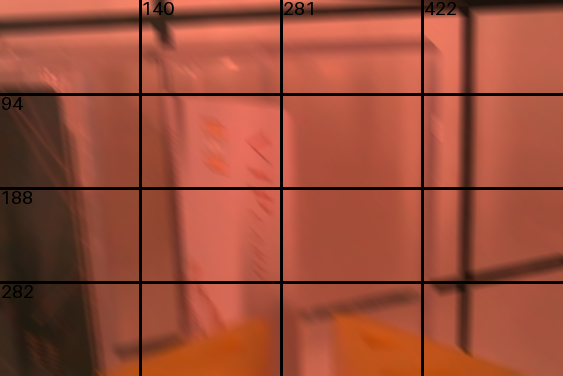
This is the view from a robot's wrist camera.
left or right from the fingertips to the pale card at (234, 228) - Left.
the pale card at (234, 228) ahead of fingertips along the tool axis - 2 cm.
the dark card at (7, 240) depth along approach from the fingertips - 3 cm.
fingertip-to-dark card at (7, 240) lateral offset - 7 cm to the left.
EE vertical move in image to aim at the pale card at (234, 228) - Up.
